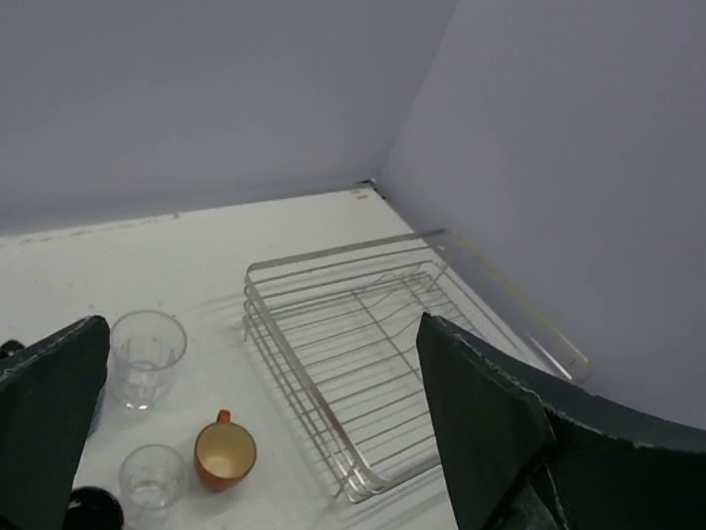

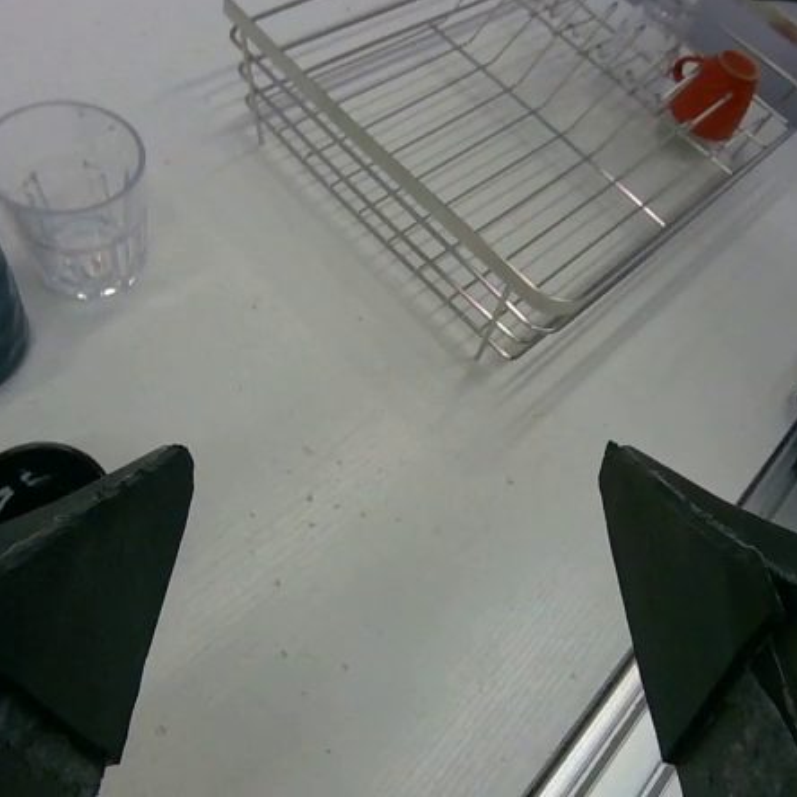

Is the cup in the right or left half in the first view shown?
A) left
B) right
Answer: A)
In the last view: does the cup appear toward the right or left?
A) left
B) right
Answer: B)
